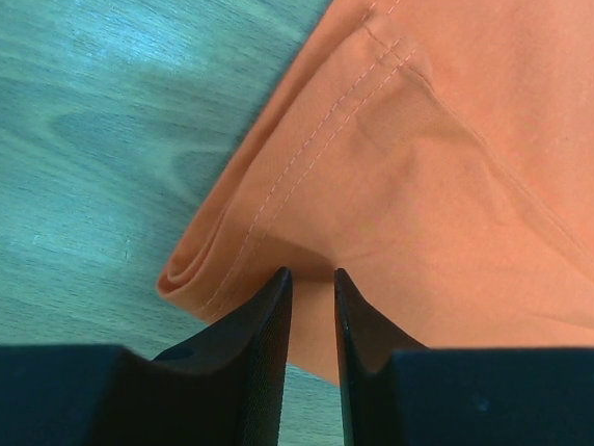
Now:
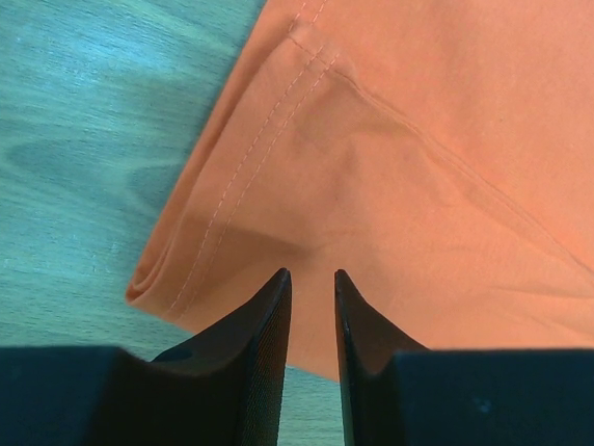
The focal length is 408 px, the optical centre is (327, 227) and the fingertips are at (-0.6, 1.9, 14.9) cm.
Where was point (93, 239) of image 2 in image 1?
[129, 223]
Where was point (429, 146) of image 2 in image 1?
[492, 158]
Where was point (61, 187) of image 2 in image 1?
[103, 164]
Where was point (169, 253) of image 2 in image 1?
[213, 246]
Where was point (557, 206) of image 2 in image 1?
out of view
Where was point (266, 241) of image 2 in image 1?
[309, 243]
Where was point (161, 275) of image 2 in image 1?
[203, 270]
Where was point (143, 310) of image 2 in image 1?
[175, 304]
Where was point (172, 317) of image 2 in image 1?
[205, 314]
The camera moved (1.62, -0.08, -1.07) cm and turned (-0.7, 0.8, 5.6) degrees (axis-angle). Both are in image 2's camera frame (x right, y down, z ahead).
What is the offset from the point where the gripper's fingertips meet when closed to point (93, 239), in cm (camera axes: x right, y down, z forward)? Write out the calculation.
Match in image 1: (129, 223)
Lens distortion: small
With the camera's turn undone = (129, 223) rotated by (0.7, -0.8, -5.6) degrees = (122, 238)
Disparity in x = 122 − 93 = 29 px
Pixels from centre = 122 − 327 = -205 px
Depth = (focal length × move right − pixels from centre × move ahead) ÷ disparity = (408 × 1.62 − (-205) × (-1.07)) ÷ 29 = (660.96 − 219.35) ÷ 29 = 441.61 ÷ 29 = 15.2 cm
Right of the camera = (x − centre x) × depth ÷ focal length = (93 − 327) × 15.2 ÷ 408 = -8.7 cm
Down from the camera = (y − centre y) × depth ÷ focal length = (239 − 227) × 15.2 ÷ 408 = 0.4 cm
From the fingertips = (right, down, depth) − fingertips = (-8.7, 0.4, 15.2) − (-0.6, 1.9, 14.9) = (-8.1, -1.5, 0.3) cm
If I closed now, would that point be between the fingertips? no
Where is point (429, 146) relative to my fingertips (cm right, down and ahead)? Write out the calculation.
Match in image 1: (492, 158)
Lens distortion: small
With the camera's turn undone = (492, 158) rotated by (0.7, -0.8, -5.6) degrees = (478, 138)
Disparity in x = 478 − 429 = 49 px
Pixels from centre = 478 − 327 = 151 px
Depth = (focal length × move right − pixels from centre × move ahead) ÷ disparity = (408 × 1.62 − 151 × (-1.07)) ÷ 49 = (660.96 − (-161.57)) ÷ 49 = 822.53 ÷ 49 = 16.8 cm
Right of the camera = (x − centre x) × depth ÷ focal length = (429 − 327) × 16.8 ÷ 408 = 4.2 cm
Down from the camera = (y − centre y) × depth ÷ focal length = (146 − 227) × 16.8 ÷ 408 = -3.3 cm
From the fingertips = (right, down, depth) − fingertips = (4.2, -3.3, 16.8) − (-0.6, 1.9, 14.9) = (4.8, -5.2, 1.9) cm
If I closed now, would that point be between the fingertips? no
